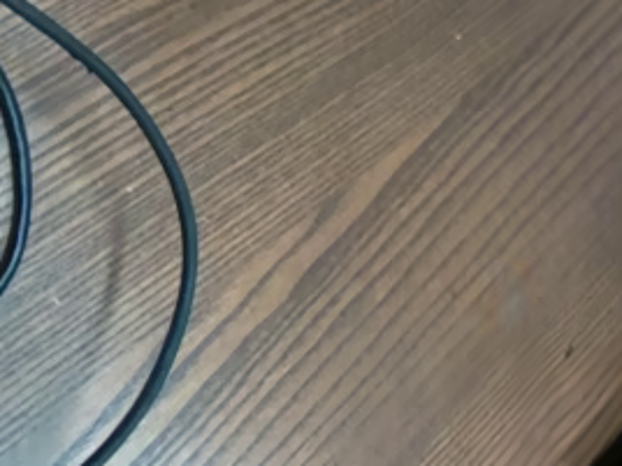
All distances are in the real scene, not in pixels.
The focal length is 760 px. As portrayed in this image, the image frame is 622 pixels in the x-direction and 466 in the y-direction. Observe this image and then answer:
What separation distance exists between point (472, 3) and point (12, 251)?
8.43 inches

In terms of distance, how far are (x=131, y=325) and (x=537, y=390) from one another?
0.703 ft

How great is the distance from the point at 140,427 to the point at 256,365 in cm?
5.0

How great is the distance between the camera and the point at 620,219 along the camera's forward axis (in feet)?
1.32

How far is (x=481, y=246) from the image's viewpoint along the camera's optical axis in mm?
342

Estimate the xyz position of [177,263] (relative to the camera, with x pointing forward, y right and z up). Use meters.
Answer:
(0.250, -0.045, -0.010)

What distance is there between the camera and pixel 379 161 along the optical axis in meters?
0.30

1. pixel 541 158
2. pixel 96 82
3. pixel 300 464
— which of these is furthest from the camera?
pixel 541 158

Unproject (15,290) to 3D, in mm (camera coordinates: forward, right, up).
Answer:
(215, -89, -17)

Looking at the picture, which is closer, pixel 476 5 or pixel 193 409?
pixel 193 409

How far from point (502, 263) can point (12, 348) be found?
220 mm

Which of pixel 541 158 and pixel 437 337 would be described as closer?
pixel 437 337

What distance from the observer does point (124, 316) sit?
0.783ft

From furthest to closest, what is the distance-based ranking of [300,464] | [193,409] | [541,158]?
[541,158]
[300,464]
[193,409]

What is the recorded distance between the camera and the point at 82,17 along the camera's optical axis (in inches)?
8.93

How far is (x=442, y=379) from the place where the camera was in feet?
1.09

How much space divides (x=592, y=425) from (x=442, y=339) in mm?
123

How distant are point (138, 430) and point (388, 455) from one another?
4.63 inches

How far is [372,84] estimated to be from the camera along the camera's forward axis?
300 millimetres

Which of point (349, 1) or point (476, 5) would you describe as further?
point (476, 5)

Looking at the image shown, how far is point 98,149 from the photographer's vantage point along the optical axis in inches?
9.10

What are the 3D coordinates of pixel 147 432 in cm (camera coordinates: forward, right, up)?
(24.5, -5.5, -6.7)

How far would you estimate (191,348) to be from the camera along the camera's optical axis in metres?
0.26
